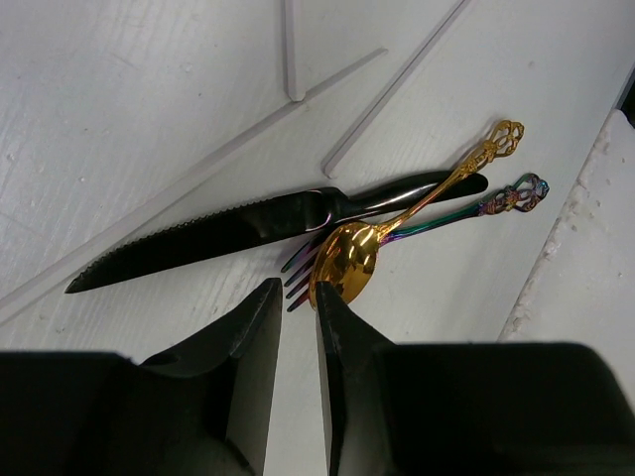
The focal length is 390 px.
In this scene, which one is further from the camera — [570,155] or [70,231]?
[570,155]

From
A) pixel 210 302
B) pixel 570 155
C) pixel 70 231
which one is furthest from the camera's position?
pixel 570 155

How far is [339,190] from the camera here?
0.611 ft

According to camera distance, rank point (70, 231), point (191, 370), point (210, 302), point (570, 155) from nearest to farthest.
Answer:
point (191, 370) < point (70, 231) < point (210, 302) < point (570, 155)

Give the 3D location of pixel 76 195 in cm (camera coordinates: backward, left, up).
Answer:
(-13.8, 8.5, 1.7)

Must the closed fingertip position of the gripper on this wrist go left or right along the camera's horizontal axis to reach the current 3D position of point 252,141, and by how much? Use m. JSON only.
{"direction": "left", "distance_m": 0.020}

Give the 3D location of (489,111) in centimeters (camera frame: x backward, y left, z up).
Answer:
(-22.1, -10.1, 7.6)

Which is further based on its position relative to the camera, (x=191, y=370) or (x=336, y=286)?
(x=336, y=286)

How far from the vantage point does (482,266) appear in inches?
9.89

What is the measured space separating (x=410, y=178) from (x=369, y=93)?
0.048 meters

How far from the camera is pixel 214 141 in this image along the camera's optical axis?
0.511 ft

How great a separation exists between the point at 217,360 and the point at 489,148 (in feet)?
0.671

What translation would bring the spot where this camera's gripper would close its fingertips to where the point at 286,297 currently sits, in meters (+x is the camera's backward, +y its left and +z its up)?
(-0.038, 0.008, -0.009)

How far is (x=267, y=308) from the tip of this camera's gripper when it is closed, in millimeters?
31

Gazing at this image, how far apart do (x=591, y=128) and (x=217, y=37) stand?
262 mm

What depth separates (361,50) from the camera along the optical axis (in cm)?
17.5

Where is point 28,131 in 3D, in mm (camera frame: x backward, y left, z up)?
(-128, 95, 38)

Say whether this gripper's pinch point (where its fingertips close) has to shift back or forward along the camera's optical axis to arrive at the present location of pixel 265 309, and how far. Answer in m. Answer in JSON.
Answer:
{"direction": "back", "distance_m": 0.036}

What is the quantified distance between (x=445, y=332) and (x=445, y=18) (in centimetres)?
18.1

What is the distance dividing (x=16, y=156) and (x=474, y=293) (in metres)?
0.248

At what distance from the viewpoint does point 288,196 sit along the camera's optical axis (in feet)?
0.569

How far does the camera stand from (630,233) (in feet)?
1.053

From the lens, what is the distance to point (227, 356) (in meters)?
0.076

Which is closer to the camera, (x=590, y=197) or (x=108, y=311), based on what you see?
(x=108, y=311)

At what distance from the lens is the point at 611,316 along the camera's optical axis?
34.1 cm

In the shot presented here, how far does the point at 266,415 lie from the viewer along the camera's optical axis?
0.410ft

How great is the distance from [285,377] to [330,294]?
94 mm
